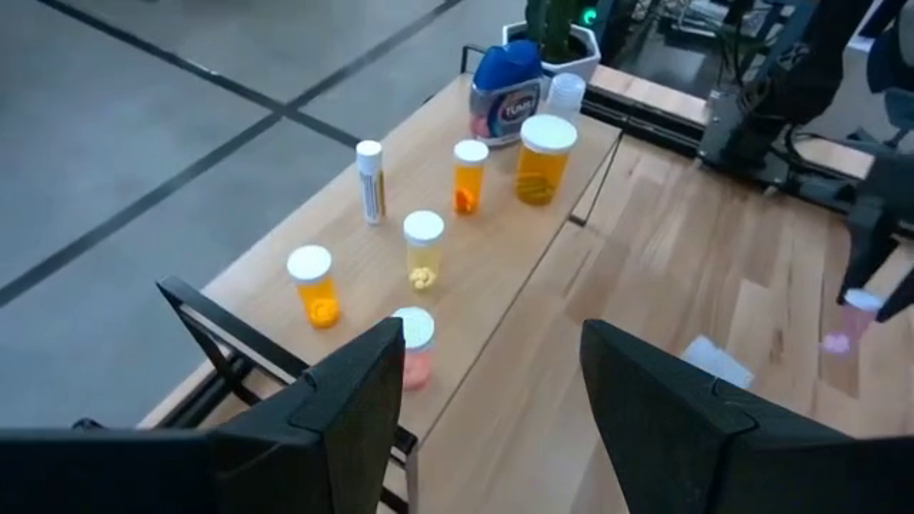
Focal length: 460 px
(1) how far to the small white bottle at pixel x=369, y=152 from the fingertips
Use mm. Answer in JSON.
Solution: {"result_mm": 261}
